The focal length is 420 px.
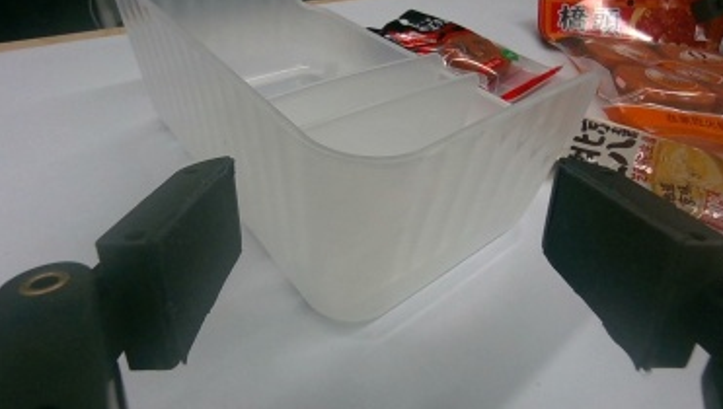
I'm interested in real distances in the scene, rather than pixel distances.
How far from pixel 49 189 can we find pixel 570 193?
24.9 centimetres

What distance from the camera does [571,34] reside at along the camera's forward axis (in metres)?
0.431

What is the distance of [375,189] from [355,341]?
0.082 m

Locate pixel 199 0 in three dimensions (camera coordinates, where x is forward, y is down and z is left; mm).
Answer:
(268, -131, 104)

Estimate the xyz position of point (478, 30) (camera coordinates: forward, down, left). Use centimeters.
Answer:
(45.9, -19.2, -12.9)

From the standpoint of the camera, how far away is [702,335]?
0.231ft

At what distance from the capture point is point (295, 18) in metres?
0.310

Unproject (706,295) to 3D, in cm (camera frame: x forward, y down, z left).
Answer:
(7.0, 1.5, -5.8)

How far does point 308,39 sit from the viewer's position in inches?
12.64

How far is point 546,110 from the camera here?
0.146 metres

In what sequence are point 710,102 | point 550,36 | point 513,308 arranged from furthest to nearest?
1. point 550,36
2. point 710,102
3. point 513,308

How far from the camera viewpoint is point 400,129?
204mm

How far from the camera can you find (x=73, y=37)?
0.401 metres

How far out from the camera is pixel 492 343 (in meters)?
0.173

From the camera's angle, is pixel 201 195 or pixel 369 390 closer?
pixel 201 195

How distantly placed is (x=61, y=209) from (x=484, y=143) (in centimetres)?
20.9

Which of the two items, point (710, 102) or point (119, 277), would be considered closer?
point (119, 277)

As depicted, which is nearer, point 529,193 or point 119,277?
point 119,277

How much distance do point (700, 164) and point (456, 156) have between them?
0.722 feet

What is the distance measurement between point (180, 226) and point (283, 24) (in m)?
0.273

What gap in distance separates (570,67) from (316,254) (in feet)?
1.204

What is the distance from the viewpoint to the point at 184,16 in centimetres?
26.7

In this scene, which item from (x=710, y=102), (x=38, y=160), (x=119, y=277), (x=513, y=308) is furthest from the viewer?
(x=710, y=102)
